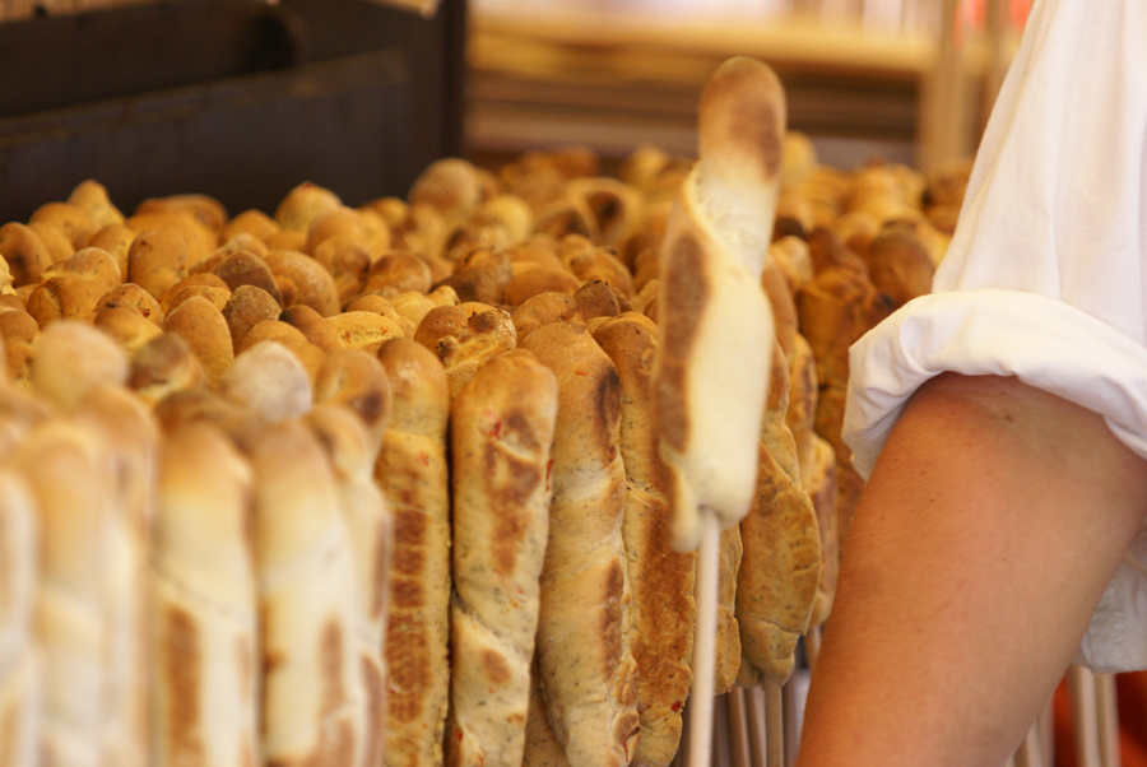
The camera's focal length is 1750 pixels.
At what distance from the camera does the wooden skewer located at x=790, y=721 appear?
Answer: 0.791m or so.
